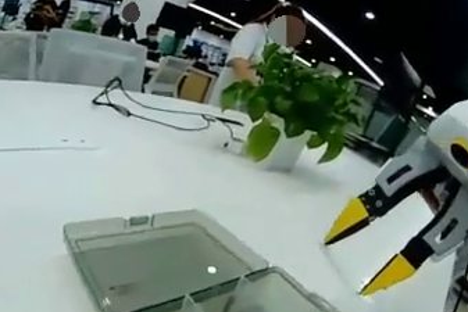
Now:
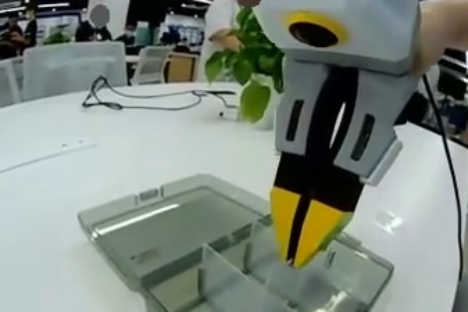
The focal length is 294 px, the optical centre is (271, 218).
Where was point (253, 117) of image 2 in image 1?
[257, 155]
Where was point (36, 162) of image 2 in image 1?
[33, 151]
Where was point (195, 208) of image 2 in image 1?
[182, 245]
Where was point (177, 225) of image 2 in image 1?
[161, 261]
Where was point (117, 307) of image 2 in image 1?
out of view
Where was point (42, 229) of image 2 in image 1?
[24, 227]
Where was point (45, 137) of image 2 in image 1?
[48, 126]
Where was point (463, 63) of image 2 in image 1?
out of view
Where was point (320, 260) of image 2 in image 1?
out of view
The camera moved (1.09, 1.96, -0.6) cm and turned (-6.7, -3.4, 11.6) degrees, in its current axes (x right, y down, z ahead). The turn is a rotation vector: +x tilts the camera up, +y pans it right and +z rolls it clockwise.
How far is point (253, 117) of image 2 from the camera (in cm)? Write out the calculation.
Same point in image 1: (257, 155)
Lens distortion: too large to triangulate
Depth by eye ≈ 64.5 cm
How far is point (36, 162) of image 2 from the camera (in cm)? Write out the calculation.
Same point in image 1: (33, 151)
Lens distortion: too large to triangulate
Depth by eye ≈ 34.8 cm
